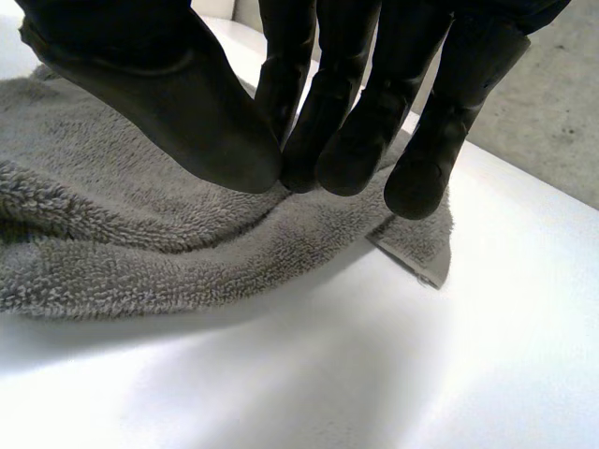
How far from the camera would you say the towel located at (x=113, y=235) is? 18.3 centimetres
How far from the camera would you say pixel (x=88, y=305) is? 15.6 centimetres
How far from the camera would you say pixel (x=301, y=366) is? 16.9 centimetres
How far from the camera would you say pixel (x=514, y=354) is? 21.5 centimetres
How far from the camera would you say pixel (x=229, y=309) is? 18.2 centimetres
